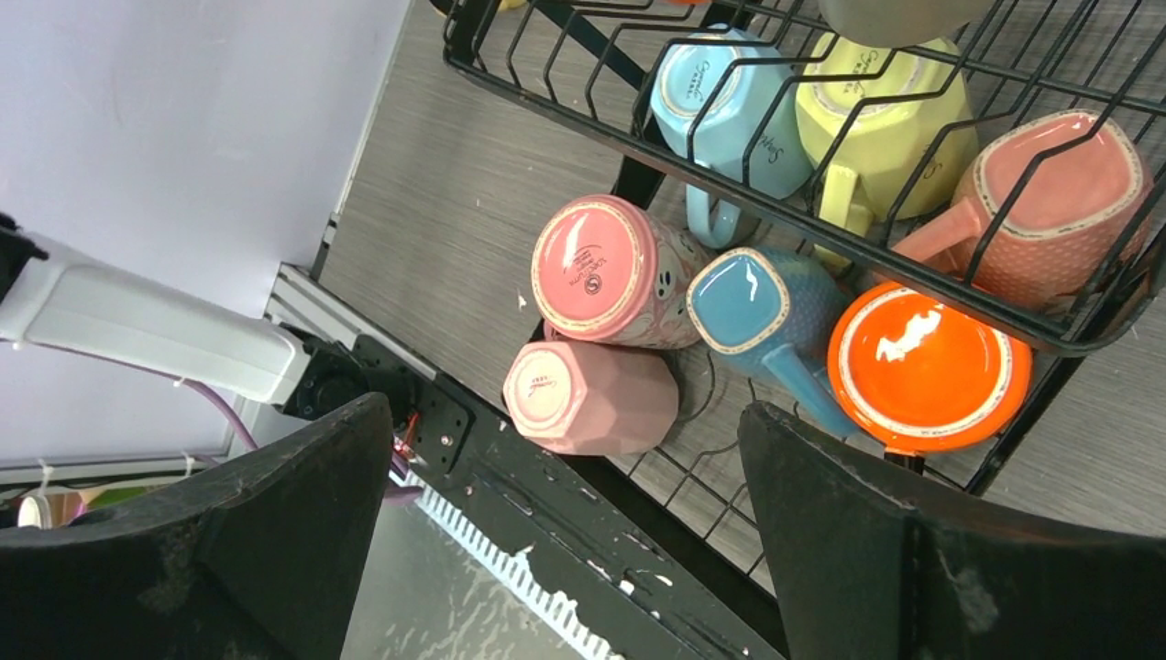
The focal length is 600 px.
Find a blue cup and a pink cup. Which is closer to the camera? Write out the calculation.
Blue cup: at (766, 299), depth ≈ 29.3 cm
Pink cup: at (618, 264), depth ≈ 33.4 cm
Comparison: 29.3 < 33.4
Closer to the camera: blue cup
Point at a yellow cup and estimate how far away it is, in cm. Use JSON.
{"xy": [893, 131], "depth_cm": 27.0}
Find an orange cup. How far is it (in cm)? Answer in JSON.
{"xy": [928, 371], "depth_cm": 26.8}
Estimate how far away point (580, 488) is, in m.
0.497
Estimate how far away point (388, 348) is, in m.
0.639
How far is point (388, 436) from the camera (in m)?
0.147
